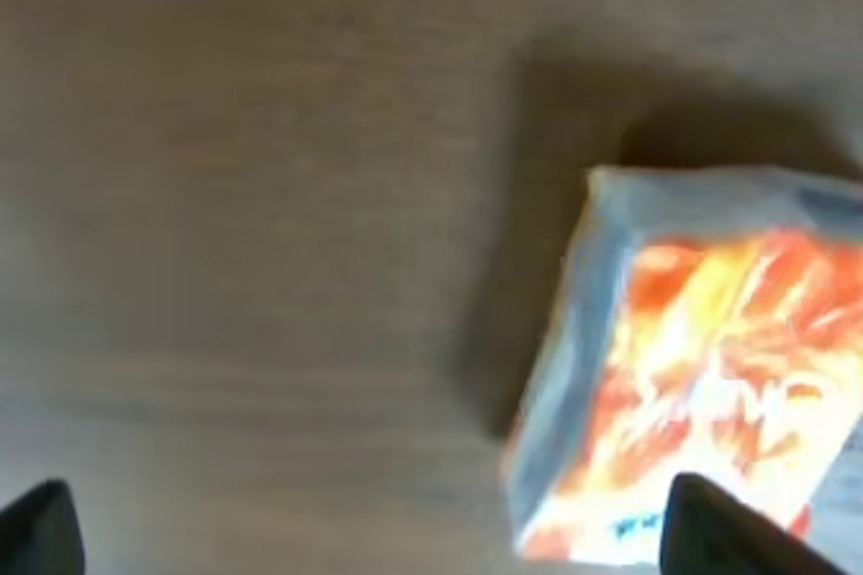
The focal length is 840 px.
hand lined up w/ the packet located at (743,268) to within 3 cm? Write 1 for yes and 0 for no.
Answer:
0
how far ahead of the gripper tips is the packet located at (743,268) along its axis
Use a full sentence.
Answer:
Projected onto the approach axis, the distance from the fingertips to the packet located at (743,268) comes to 39 mm.
